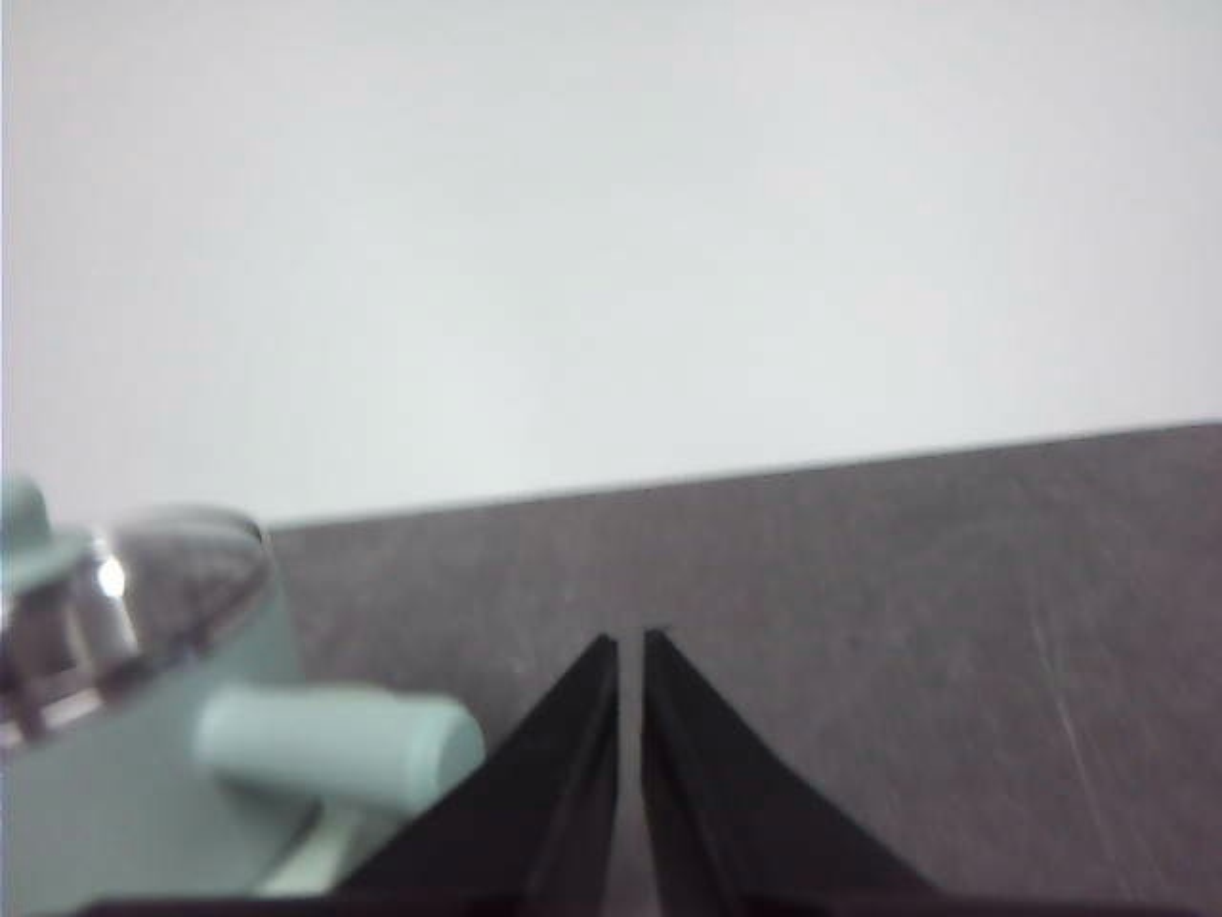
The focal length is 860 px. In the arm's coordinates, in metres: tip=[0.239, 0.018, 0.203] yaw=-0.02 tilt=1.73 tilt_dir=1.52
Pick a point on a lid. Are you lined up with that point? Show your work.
Lid: at (121, 602)
Going straight down, the gripper lands: below the picture
Offset right in the picture ~ -0.200 m
Offset up in the picture ~ 0.195 m
Picture right, in the arm's axes = (cos(yaw), sin(yaw)) = (cos(-0.02), sin(-0.02)) = (1.000, -0.020)
Picture up, in the arm's axes = (-sin(yaw), cos(yaw)) = (0.020, 1.000)
Move = offset right * picture right + offset up * picture up = -0.200 * (1.000, -0.020) + 0.195 * (0.020, 1.000) = (-0.196, 0.199) m
Target = tip + move = (0.239, 0.018) + (-0.196, 0.199) = (0.043, 0.217) m
Distance to move = sqrt((-0.196)**2 + 0.199**2) = 0.279 m
Lined up (within 0.02 m)? 0.279 >= 0.02, so no
